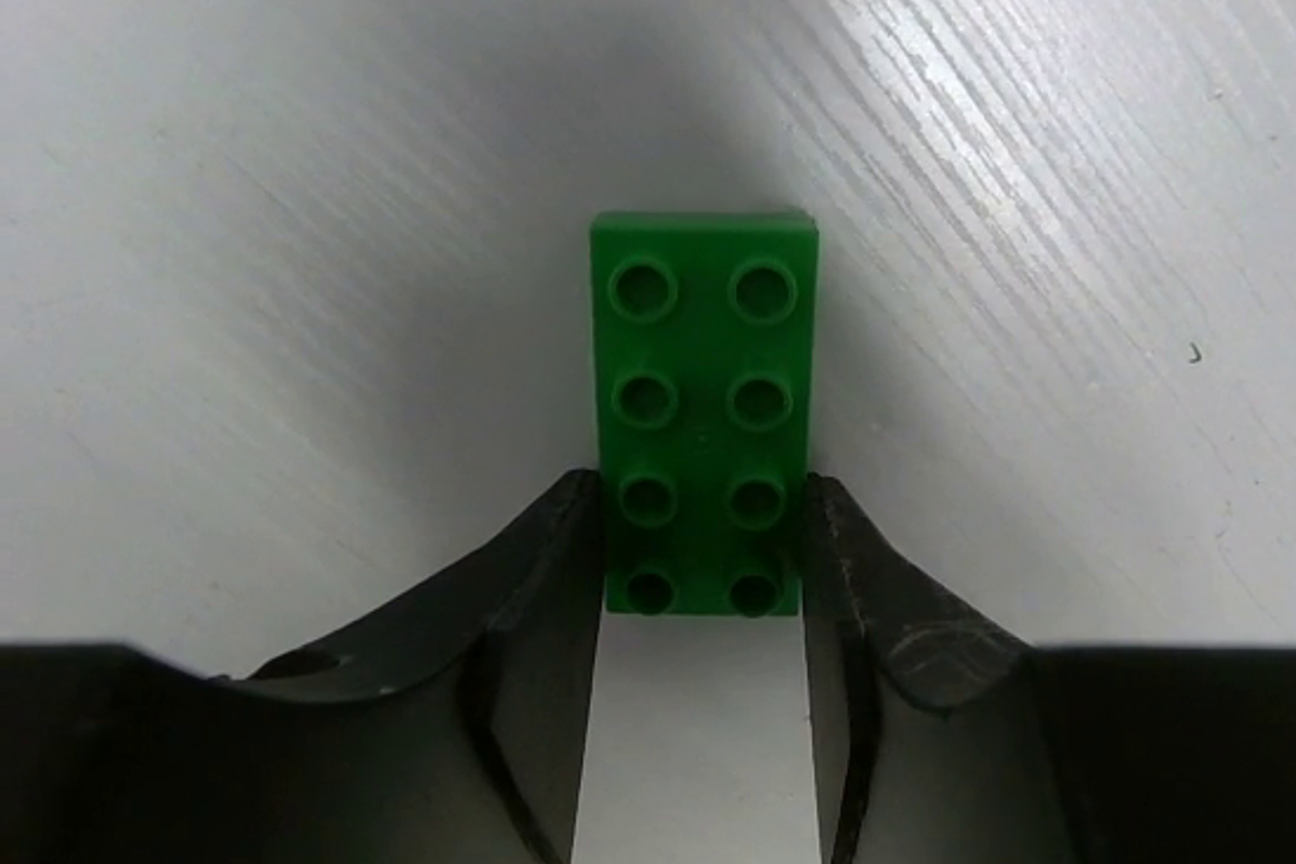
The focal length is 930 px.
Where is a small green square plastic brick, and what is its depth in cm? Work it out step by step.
Pixel: (699, 296)
Edges: (598, 413), (808, 416)
Size in the image = sqrt((808 - 598)^2 + (416 - 413)^2) = 210 px
Actual size ≈ 3.1 cm
Distance from the camera = focal length * actual size / size in the image = 930 * 3.1 / 210 = 13.7 cm
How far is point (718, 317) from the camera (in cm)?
12.9
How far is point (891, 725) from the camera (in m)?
0.060
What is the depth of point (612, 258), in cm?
12.6
